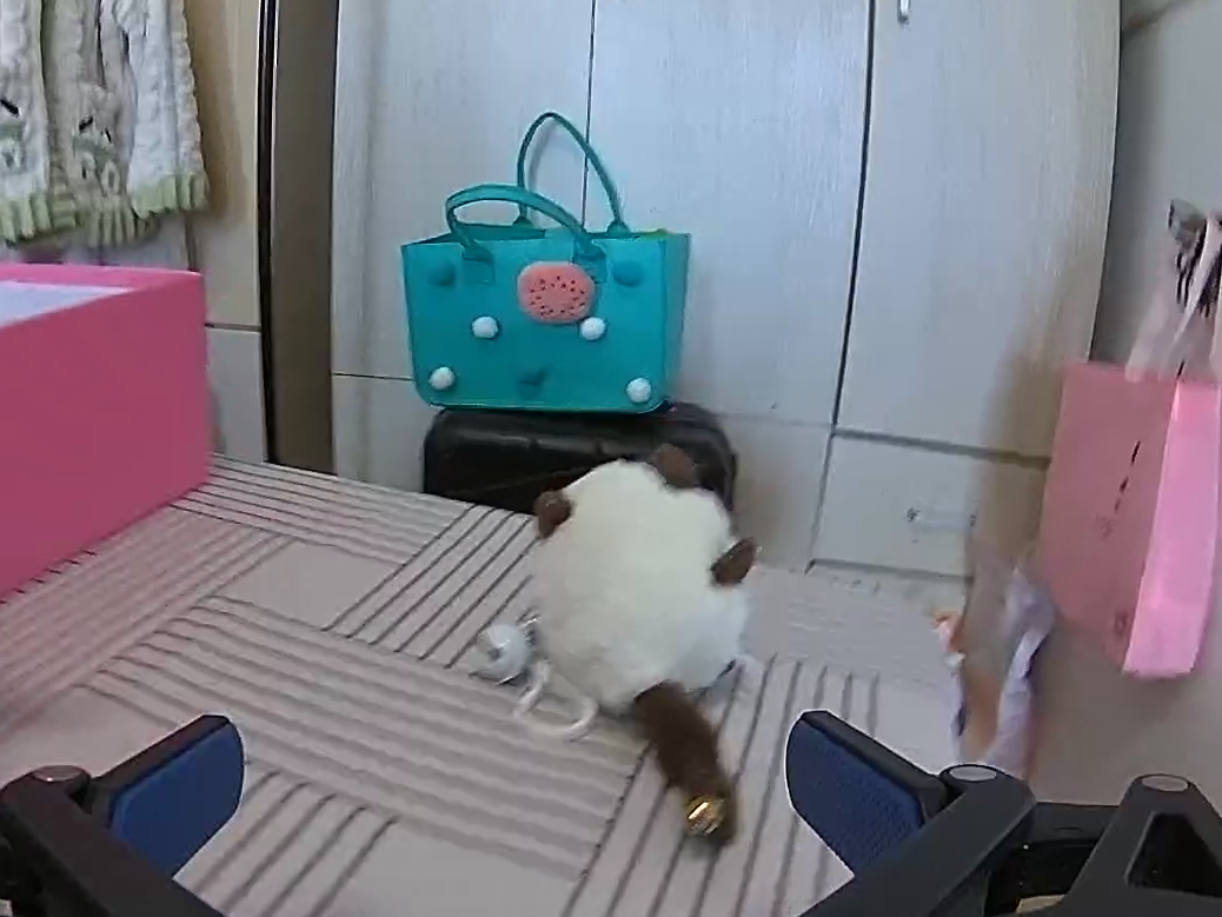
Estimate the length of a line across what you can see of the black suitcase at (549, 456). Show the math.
Real size ≈ 34.1 cm
Opposite edges: (424, 456), (736, 456)
Size in the image = 736 - 424 = 312 px
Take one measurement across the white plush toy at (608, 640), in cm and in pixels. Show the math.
Real size ≈ 6.4 cm
Opposite edges: (535, 639), (740, 642)
Size in the image = sqrt((740 - 535)^2 + (642 - 639)^2) = 205 px
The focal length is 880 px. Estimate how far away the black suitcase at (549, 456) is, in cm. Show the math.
Depth = focal length * real size / size in the image = 880 * 34.1 / 312 = 96.2 cm
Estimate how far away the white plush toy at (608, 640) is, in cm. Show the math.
Depth = focal length * real size / size in the image = 880 * 6.4 / 205 = 27.5 cm
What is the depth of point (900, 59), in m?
0.866
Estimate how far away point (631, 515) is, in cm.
26.4
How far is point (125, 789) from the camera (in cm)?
10.6
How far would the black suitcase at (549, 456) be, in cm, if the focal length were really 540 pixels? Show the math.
Depth = focal length * real size / size in the image = 540 * 34.1 / 312 = 59.0 cm
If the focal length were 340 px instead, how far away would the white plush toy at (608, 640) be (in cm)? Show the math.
Depth = focal length * real size / size in the image = 340 * 6.4 / 205 = 10.6 cm
